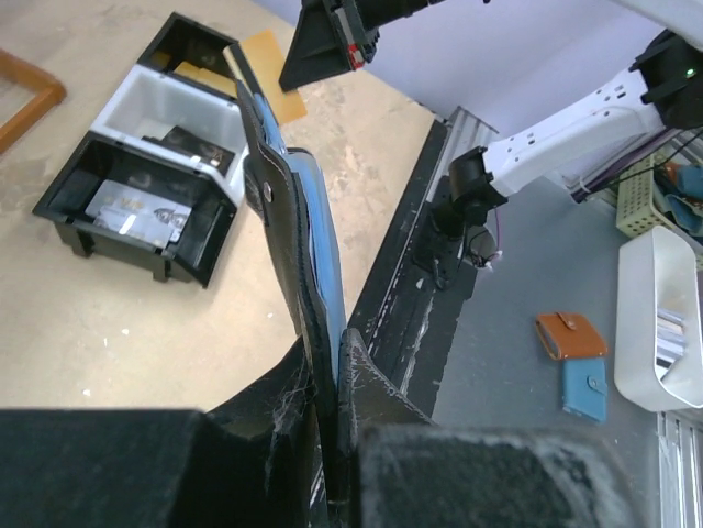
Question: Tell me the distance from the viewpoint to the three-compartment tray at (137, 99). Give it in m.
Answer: approx. 0.553 m

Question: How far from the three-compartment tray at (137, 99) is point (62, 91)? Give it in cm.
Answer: approx. 9.9 cm

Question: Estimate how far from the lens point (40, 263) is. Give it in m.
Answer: approx. 0.473 m

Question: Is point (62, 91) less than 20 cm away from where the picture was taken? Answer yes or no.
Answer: no

